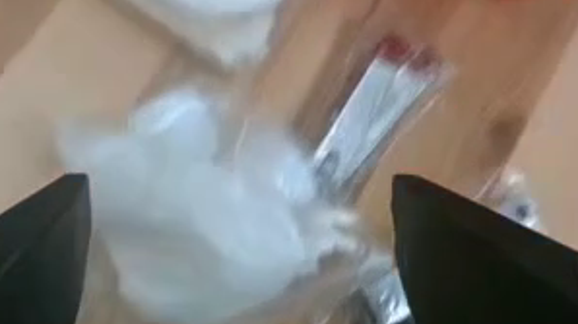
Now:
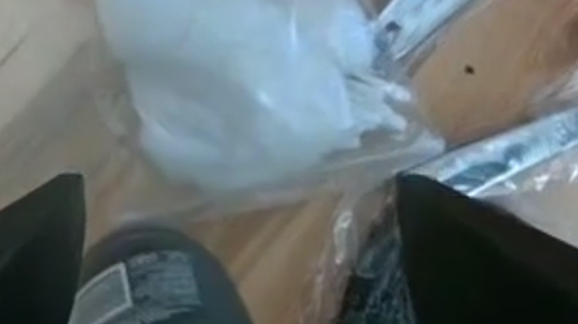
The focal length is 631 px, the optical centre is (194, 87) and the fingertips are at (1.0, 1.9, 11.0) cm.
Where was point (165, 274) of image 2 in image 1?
out of view
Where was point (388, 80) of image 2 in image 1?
[335, 206]
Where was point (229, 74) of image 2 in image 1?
[190, 228]
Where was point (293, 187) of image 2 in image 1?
[265, 315]
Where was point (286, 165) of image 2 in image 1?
[254, 298]
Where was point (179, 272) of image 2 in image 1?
out of view
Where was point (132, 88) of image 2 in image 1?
[109, 249]
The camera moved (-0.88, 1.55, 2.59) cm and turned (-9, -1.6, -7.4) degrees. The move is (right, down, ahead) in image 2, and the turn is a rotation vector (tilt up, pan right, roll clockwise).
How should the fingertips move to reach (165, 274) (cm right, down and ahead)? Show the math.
Match in image 1: out of view, so can't triangulate
Estimated depth ≈ 12.7 cm
Right of the camera = (x - centre x) · depth / focal length = (165 - 194) · 12.7 / 631 = -0.6 cm
Down from the camera = (y - centre y) · depth / focal length = (274 - 87) · 12.7 / 631 = 3.8 cm
From the fingertips = (right, down, depth) - fingertips = (-0.6, 3.8, 12.7) - (1.0, 1.9, 11.0) = (-1.6, 1.9, 1.7) cm
Would the fingertips close on that exact spot? no
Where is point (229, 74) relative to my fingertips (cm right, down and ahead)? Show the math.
Match in image 1: (190, 228)
Lens distortion: small
With the camera's turn undone = (190, 228) rotated by (9, 1.6, 7.4) degrees = (196, 126)
Parallax in y = 126 - 74 = 52 px
Pixels from centre = 126 - 87 = 39 px
Depth = (focal length · move down - pixels from centre · move ahead) / parallax = (631 · 1.55 - 39 · 2.59) / 52 = (978.05 - 101.01) / 52 = 877.04 / 52 = 16.9 cm
Right of the camera = (x - centre x) · depth / focal length = (229 - 194) · 16.9 / 631 = 0.9 cm
Down from the camera = (y - centre y) · depth / focal length = (74 - 87) · 16.9 / 631 = -0.3 cm
From the fingertips = (right, down, depth) - fingertips = (0.9, -0.3, 16.9) - (1.0, 1.9, 11.0) = (-0.1, -2.2, 5.9) cm
Would the fingertips close on that exact spot? no
